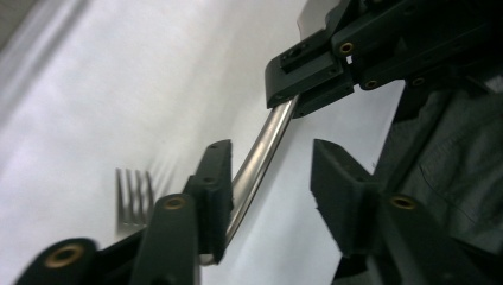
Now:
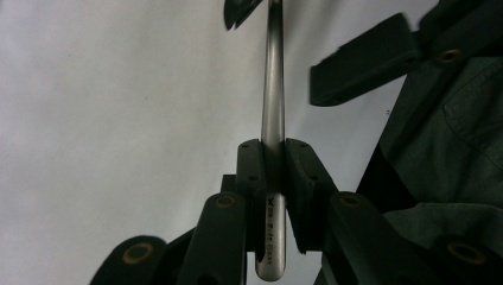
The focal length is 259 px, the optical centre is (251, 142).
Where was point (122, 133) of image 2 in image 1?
[135, 171]
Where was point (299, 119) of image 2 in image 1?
[296, 167]
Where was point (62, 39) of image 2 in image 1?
[95, 86]
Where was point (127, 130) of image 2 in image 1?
[140, 168]
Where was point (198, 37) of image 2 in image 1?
[212, 92]
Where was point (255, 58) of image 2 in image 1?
[259, 113]
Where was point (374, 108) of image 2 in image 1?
[361, 161]
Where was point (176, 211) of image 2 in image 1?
hidden
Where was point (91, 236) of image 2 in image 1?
hidden
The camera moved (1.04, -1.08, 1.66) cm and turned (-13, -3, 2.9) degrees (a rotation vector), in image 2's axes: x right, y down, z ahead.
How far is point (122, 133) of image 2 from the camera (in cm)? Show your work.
In image 1: (135, 171)
Lens distortion: small
Corrected for the turn = (135, 171) rotated by (13, 3, -2.9) degrees = (151, 117)
Disparity in x = 151 - 122 = 29 px
Pixels from centre = 151 - 251 = -100 px
Depth = (focal length × move right - pixels from centre × move ahead) / disparity = (259 × 1.04 - (-100) × 1.66) / 29 = (269.36 - (-166)) / 29 = 435.36 / 29 = 15.0 cm
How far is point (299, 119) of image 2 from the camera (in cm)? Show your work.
In image 1: (296, 167)
Lens distortion: small
Corrected for the turn = (296, 167) rotated by (13, 3, -2.9) degrees = (310, 105)
Disparity in y = 105 - 119 = -14 px
Pixels from centre = 105 - 142 = -37 px
Depth = (focal length × move down - pixels from centre × move ahead) / disparity = (259 × (-1.08) - (-37) × 1.66) / (-14) = (-279.72 - (-61.42)) / (-14) = -218.3 / (-14) = 15.6 cm
